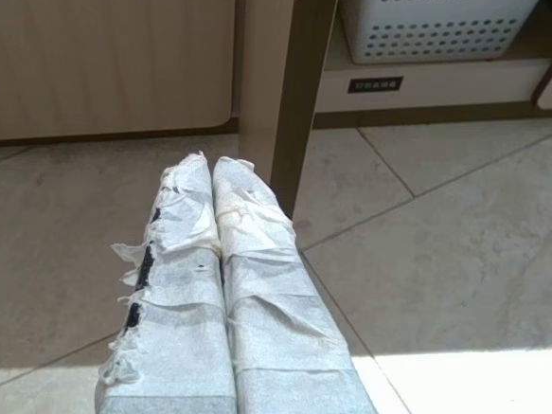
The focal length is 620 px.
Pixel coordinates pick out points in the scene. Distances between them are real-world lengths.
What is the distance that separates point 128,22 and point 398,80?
1.229 ft

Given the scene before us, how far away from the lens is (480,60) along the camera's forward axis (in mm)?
897

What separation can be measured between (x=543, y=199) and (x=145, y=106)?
556mm

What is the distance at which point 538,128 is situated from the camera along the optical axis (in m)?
0.984

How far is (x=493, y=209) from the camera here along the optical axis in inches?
35.27

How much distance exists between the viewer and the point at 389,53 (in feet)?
2.994

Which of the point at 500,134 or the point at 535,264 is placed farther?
the point at 500,134

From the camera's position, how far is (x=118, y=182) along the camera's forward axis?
2.828 feet

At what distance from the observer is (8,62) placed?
2.395ft

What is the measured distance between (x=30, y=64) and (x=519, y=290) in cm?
67.5

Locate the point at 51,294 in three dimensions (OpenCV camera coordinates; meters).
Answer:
(-0.289, 0.113, 0.757)

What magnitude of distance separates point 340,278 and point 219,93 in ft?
0.958

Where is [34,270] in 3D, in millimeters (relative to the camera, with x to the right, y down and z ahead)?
(-319, 84, 773)

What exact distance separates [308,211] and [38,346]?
400mm

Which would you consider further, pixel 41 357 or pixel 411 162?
pixel 411 162

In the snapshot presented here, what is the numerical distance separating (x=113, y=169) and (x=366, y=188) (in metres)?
0.361

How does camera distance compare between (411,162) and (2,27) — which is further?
(411,162)

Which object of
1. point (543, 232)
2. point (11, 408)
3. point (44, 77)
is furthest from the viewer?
point (543, 232)

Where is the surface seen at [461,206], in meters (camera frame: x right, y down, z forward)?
(0.244, -0.001, 0.896)

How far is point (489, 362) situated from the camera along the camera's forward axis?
774 millimetres

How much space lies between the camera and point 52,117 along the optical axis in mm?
825

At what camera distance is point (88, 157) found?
2.888ft

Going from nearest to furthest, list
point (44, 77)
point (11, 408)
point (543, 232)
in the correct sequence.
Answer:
point (11, 408) → point (44, 77) → point (543, 232)
